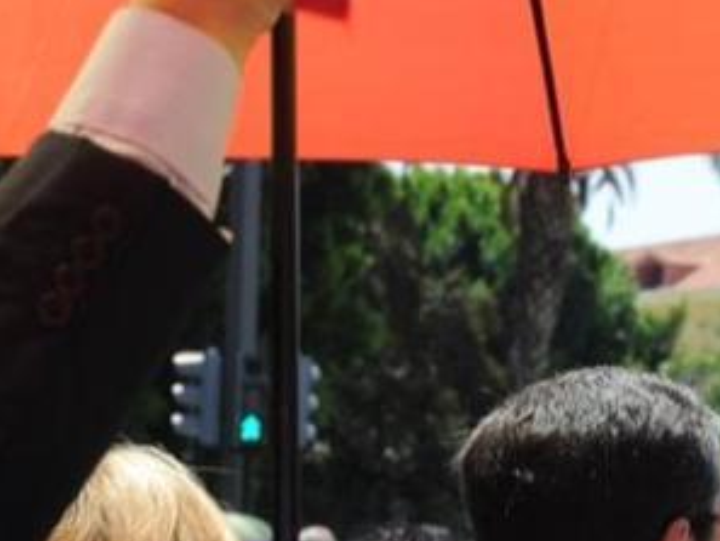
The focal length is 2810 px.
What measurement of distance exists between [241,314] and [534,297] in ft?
64.9

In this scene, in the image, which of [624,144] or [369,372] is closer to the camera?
[624,144]

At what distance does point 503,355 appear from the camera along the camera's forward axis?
167 feet

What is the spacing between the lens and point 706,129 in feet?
13.1

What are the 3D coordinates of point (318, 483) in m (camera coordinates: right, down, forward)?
(-0.70, 3.60, 47.52)

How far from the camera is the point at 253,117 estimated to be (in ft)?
13.3

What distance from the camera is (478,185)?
5173 cm

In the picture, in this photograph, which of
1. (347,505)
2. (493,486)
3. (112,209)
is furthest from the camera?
(347,505)

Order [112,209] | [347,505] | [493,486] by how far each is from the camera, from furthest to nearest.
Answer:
1. [347,505]
2. [493,486]
3. [112,209]

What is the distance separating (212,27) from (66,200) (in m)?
0.16

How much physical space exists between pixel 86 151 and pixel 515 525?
1854mm

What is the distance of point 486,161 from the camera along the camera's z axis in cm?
424

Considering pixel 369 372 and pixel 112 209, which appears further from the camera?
pixel 369 372

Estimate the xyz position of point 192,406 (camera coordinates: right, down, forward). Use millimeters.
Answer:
(-1112, 905, 18790)

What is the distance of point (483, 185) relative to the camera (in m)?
51.4

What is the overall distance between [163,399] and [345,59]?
2927cm

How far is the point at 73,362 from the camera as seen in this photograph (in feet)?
5.80

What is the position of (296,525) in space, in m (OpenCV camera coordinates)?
(-0.06, 0.25, 2.73)

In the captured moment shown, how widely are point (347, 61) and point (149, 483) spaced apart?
1.18 metres

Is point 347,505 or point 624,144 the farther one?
point 347,505

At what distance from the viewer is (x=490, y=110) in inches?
163

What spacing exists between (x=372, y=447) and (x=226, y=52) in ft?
153

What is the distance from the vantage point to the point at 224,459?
62.3 ft
